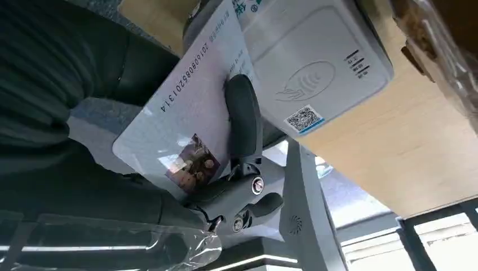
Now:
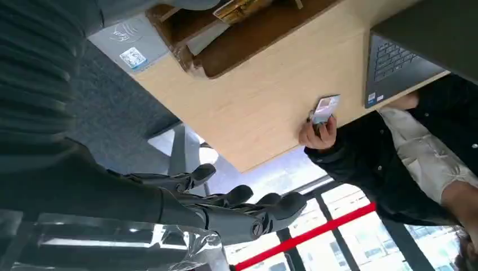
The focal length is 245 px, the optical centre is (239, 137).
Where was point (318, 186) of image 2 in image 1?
[470, 198]
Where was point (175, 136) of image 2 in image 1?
[289, 148]
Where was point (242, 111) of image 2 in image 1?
[436, 153]
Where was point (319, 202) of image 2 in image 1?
[474, 220]
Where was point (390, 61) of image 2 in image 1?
out of view
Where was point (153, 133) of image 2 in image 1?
[266, 145]
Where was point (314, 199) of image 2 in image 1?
[465, 215]
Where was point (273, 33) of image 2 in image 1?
out of view
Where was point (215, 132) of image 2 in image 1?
[382, 181]
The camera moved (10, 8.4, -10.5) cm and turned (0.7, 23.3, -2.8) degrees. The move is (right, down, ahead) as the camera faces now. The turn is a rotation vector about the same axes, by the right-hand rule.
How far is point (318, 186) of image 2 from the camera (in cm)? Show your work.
In image 1: (470, 198)
Lens distortion: small
Without the rotation = (470, 198) rotated by (-0.7, -23.3, 2.8) degrees = (326, 194)
Parallax in x = 326 - 318 = 8 px, too small to triangulate
Estimated depth: about 337.3 cm
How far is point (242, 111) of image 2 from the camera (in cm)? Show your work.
In image 1: (436, 153)
Lens distortion: small
Without the rotation = (436, 153) rotated by (-0.7, -23.3, 2.8) degrees = (306, 158)
Parallax in x = 306 - 242 = 64 px
Pixels from centre = 306 - 239 = 67 px
Depth = (focal length * move right - pixels from centre * move ahead) / parallax = (245 * 10 - 67 * (-10.5)) / 64 = (2450 - (-703.5)) / 64 = 3153.5 / 64 = 49.3 cm
